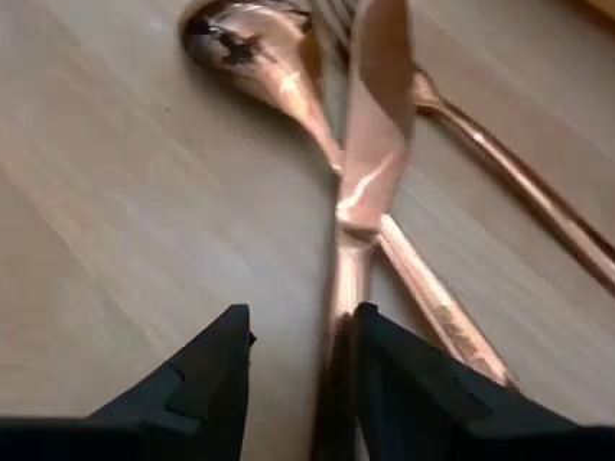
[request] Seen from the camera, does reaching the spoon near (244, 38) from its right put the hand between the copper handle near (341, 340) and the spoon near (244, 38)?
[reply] yes
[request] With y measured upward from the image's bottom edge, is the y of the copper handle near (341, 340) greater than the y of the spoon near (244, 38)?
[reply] no
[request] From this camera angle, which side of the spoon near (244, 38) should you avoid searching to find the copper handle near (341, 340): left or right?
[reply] left
